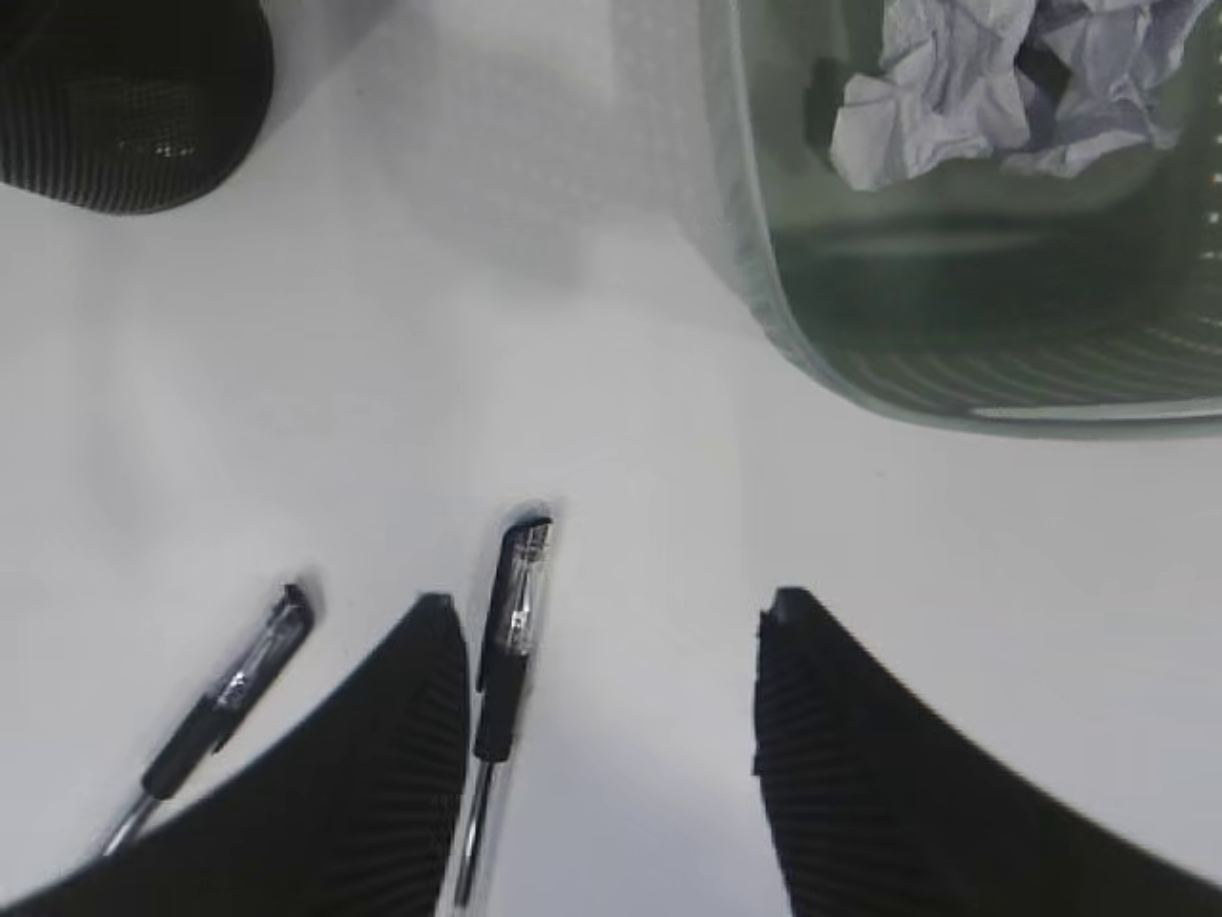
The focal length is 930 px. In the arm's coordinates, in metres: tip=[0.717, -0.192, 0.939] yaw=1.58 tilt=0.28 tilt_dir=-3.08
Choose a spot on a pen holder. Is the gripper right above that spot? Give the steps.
Pen holder: pixel (125, 98)
Going straight down, the gripper lands at: (604, 440)
Error right in the image ≈ -0.091 m
Error up in the image ≈ 0.078 m
Image right, in the arm's axes = (cos(yaw), sin(yaw)) = (cos(1.58), sin(1.58)) = (-0.009, 1.000)
Image up, in the arm's axes = (-sin(yaw), cos(yaw)) = (-1.000, -0.009)
Move = error right · image right + error up · image up = -0.091 · (-0.009, 1.000) + 0.078 · (-1.000, -0.009) = (-0.077, -0.092) m
Target = tip + move = (0.717, -0.192) + (-0.077, -0.092) = (0.640, -0.284) m
Distance to move = √((-0.077)² + (-0.092)²) = 0.120 m
Lined up (within 0.02 m)? 0.120 ≥ 0.02, so no
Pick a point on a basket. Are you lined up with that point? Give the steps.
Basket: pixel (764, 251)
Going straight down, the gripper lands at: (604, 440)
Error right in the image ≈ 0.027 m
Error up in the image ≈ 0.049 m
Image right, in the arm's axes = (cos(yaw), sin(yaw)) = (cos(1.58), sin(1.58)) = (-0.009, 1.000)
Image up, in the arm's axes = (-sin(yaw), cos(yaw)) = (-1.000, -0.009)
Move = error right · image right + error up · image up = 0.027 · (-0.009, 1.000) + 0.049 · (-1.000, -0.009) = (-0.049, 0.027) m
Target = tip + move = (0.717, -0.192) + (-0.049, 0.027) = (0.668, -0.165) m
Distance to move = √((-0.049)² + 0.027²) = 0.056 m
Lined up (within 0.02 m)? 0.056 ≥ 0.02, so no
